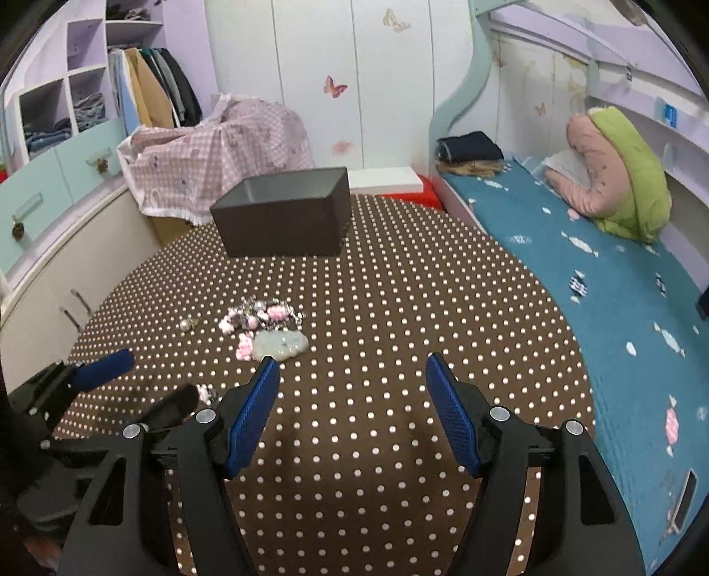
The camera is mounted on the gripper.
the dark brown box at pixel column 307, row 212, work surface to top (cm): 7
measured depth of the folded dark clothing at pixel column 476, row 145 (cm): 111
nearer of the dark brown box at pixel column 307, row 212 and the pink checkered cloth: dark brown box
